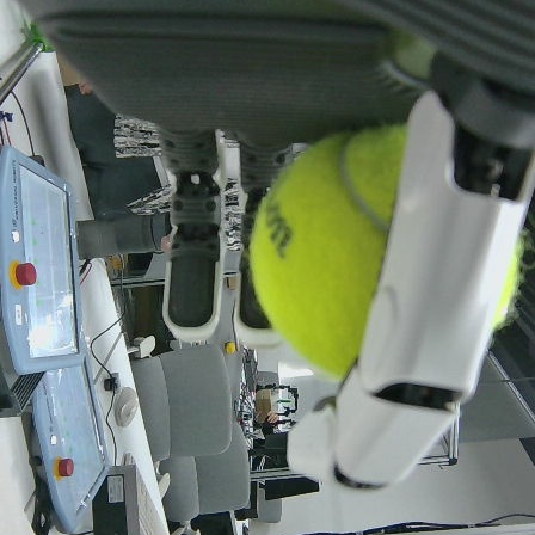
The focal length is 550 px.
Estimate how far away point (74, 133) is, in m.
1.21
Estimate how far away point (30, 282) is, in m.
0.72
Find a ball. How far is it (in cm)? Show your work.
Pixel: (321, 225)
Edges: (295, 347), (343, 133)
Span in the image = √((343 − 295)² + (347 − 133)²) = 219 px
Physical span ≈ 4.4 cm
Depth = focal length × physical span / span in the image = 550 × 4.4 / 219 = 11.1 cm
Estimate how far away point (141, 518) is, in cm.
117.7
